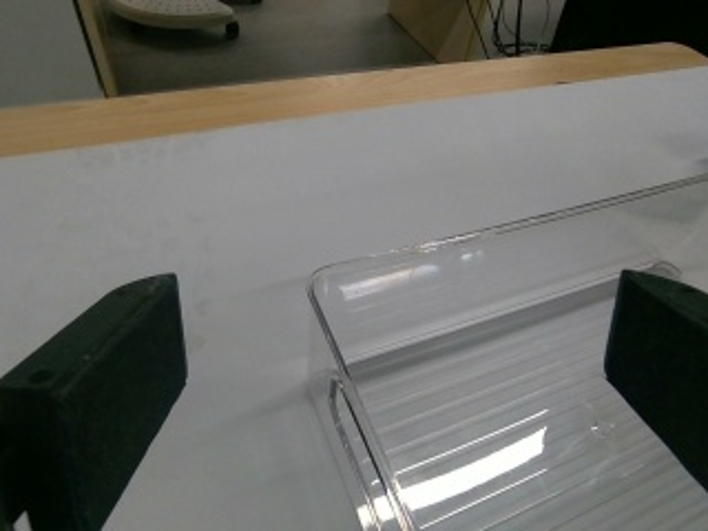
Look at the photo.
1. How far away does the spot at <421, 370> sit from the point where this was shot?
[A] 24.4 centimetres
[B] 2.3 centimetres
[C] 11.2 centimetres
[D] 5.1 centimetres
A
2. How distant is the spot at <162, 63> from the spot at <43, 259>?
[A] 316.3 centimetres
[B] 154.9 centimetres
B
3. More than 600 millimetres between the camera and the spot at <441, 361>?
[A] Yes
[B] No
B
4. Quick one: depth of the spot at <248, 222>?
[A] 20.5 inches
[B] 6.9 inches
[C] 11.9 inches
C
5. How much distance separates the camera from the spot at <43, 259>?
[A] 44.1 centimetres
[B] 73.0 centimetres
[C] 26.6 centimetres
C
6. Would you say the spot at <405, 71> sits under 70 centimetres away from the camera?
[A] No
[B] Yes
B
